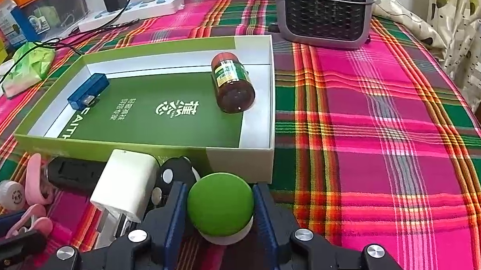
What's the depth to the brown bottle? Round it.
19 centimeters

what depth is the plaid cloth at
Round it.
15 centimeters

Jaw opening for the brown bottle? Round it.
3 centimeters

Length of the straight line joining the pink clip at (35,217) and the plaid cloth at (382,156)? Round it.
27 centimeters

